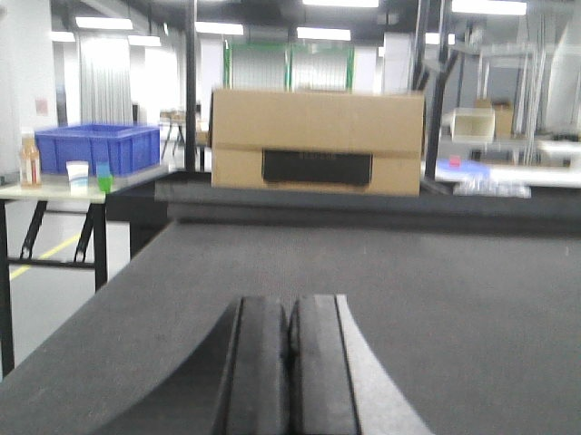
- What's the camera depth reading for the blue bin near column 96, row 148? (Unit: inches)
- 59.5 inches
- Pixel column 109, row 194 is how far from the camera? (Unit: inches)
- 53.6 inches
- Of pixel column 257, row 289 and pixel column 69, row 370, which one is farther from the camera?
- pixel column 257, row 289
